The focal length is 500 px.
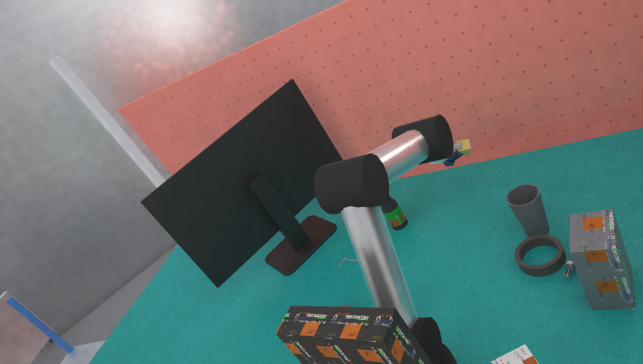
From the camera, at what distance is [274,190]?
4.702 ft

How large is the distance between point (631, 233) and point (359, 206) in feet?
1.85

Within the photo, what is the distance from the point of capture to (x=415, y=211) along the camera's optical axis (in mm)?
1378

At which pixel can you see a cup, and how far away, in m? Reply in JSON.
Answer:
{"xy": [530, 211], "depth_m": 1.029}

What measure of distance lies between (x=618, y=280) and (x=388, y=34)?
81.4 cm

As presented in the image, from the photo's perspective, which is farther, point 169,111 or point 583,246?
point 169,111

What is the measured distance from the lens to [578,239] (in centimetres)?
83.0

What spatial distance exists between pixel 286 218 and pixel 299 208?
69 millimetres

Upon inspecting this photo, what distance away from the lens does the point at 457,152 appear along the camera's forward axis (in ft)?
4.06

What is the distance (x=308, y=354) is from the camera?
31.05 inches

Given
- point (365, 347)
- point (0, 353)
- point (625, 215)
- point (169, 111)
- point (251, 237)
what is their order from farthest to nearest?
point (0, 353)
point (169, 111)
point (251, 237)
point (625, 215)
point (365, 347)

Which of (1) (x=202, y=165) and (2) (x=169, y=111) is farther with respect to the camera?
(2) (x=169, y=111)

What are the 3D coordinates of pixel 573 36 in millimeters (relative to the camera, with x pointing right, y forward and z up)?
(592, 1165, 343)

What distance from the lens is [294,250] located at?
1520mm

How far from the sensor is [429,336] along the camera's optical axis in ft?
2.88

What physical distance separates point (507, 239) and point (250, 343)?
0.70m

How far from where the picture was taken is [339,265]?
1.36 meters

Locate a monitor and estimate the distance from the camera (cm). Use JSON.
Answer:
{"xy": [250, 190], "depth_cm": 141.4}

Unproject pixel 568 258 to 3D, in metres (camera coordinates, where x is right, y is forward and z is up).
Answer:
(0.497, 0.998, -0.155)

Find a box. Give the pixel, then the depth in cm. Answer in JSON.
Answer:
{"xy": [601, 260], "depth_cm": 80.6}
